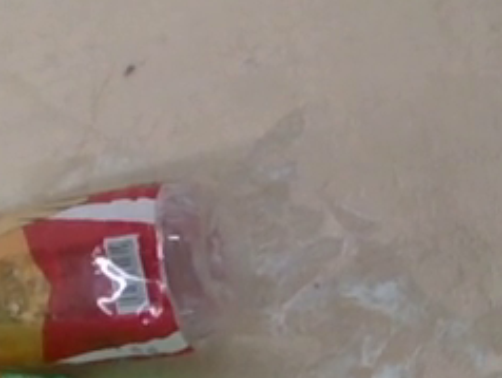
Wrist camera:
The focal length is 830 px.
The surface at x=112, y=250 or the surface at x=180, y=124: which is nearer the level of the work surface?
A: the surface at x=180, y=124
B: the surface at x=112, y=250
A: the surface at x=180, y=124

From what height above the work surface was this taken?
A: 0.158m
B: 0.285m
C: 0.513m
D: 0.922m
B: 0.285m

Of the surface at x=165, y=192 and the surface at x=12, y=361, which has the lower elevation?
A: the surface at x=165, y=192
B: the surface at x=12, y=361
B: the surface at x=12, y=361

